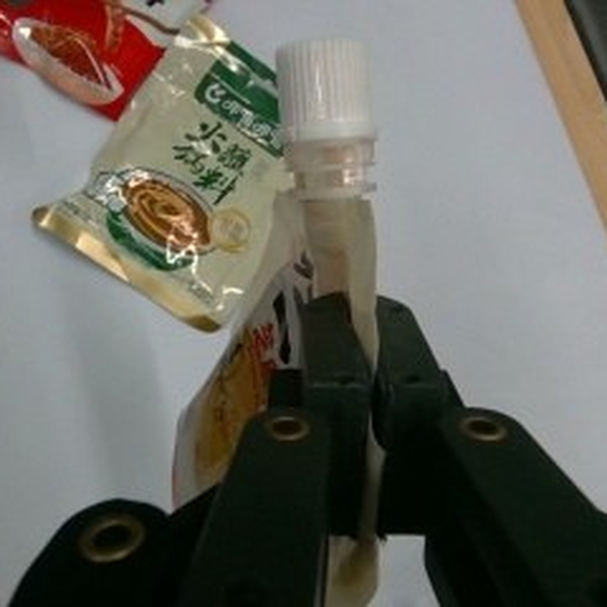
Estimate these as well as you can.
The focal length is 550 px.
Question: Please tell me the depth of the sauce pouch at 89,44 as seen from the camera.
Answer: 34.0 centimetres

Question: How wide should I open the fingers to get around the cap at 324,67?
Answer: 1.7 centimetres

Question: Along the viewing direction, how far away is the cap at 324,67?
Answer: 10.2 centimetres

